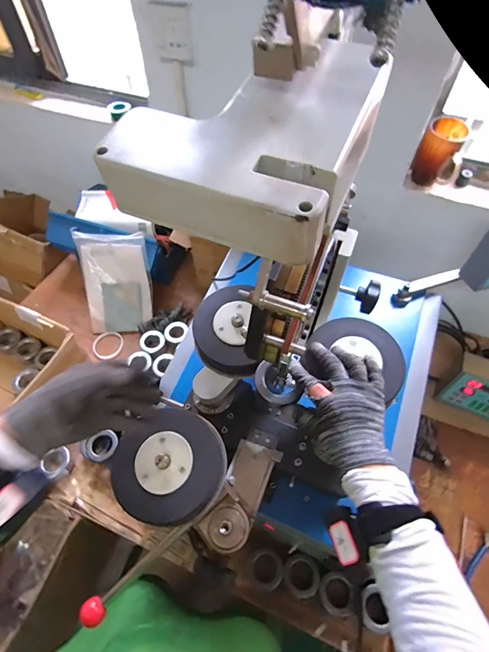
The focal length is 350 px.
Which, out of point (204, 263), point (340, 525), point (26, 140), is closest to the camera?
point (340, 525)

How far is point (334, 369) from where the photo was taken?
42.8 cm

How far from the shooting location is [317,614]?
64.9 cm

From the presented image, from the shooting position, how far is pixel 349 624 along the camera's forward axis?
0.64m

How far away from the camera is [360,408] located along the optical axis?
406mm

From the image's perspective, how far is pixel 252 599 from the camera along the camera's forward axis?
2.228 ft

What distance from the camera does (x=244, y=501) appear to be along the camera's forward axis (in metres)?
0.51

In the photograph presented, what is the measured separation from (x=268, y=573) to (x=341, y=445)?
446mm

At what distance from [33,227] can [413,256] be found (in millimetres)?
1399

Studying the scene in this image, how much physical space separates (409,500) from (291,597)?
46.3 centimetres

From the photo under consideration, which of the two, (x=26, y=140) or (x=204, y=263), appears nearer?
(x=204, y=263)

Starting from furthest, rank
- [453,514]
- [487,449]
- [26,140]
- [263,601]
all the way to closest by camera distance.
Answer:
1. [26,140]
2. [487,449]
3. [453,514]
4. [263,601]

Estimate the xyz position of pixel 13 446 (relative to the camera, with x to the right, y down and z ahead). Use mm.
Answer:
(-213, 111, 321)

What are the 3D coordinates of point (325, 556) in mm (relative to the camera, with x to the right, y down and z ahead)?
(148, 424, 639)

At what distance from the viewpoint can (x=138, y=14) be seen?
2.381ft

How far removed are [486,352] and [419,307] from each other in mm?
327

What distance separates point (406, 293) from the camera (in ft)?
2.40

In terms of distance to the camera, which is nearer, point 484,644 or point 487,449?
point 484,644

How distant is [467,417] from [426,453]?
0.17m

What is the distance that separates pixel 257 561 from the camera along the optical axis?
2.199ft

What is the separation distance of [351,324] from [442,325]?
0.67 metres

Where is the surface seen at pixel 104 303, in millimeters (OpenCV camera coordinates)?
(-400, -63, 995)

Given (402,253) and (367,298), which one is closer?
(367,298)
